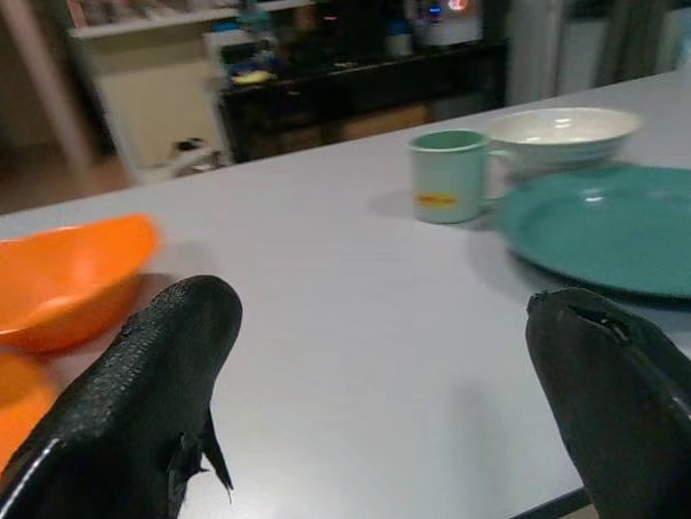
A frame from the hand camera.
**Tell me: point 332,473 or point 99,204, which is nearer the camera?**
Point 332,473.

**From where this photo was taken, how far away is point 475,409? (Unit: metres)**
About 0.260 m.

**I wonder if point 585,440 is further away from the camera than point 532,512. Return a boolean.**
False

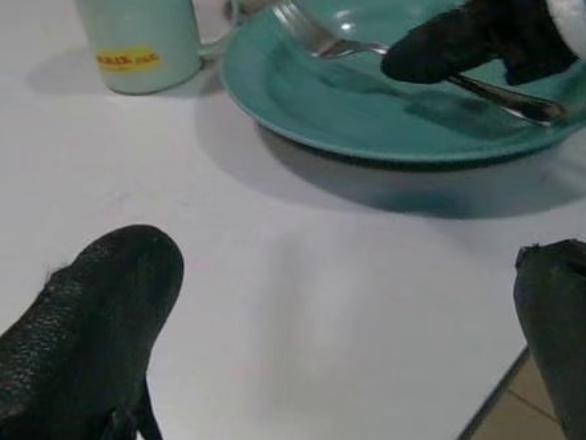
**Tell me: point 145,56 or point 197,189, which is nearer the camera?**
Point 197,189.

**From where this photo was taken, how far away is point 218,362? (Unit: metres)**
About 0.213 m.

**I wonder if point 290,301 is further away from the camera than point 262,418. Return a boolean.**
True

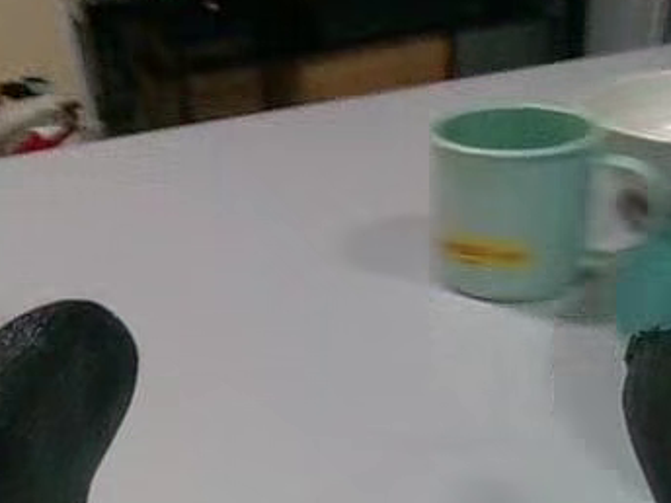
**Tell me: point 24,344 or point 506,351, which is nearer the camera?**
Point 24,344.

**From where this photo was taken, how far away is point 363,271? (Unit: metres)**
About 0.429 m.

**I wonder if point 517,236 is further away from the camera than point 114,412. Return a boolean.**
True

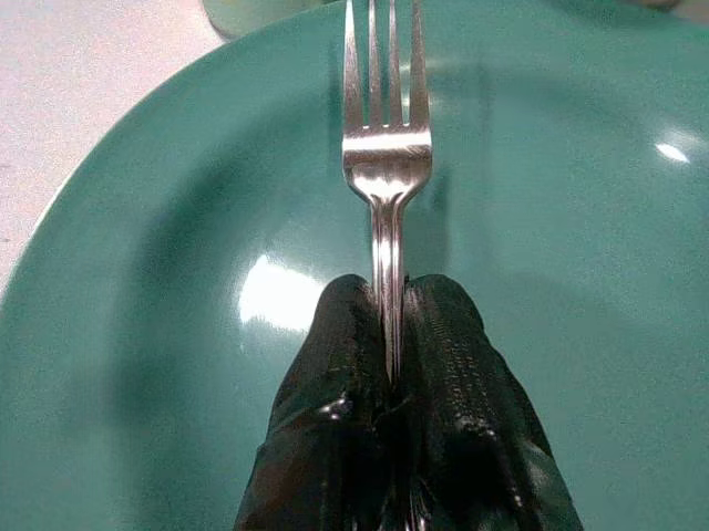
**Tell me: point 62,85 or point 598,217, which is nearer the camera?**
Point 598,217.

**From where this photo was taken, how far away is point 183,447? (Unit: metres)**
About 0.104 m.

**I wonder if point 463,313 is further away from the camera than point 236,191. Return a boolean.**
False

